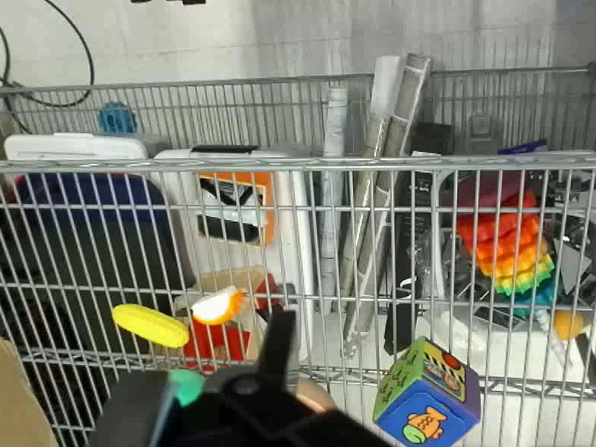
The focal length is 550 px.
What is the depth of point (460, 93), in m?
1.127
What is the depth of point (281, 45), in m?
1.199
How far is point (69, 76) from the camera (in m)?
1.328
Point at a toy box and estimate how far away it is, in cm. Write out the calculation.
Location: (428, 404)
Opposite edges: (388, 372), (470, 430)
Apparent size = √((470 - 388)² + (430 - 372)²) = 100 px
Real size ≈ 9.7 cm
Depth = focal length · real size / apparent size = 550 · 9.7 / 100 = 53.4 cm
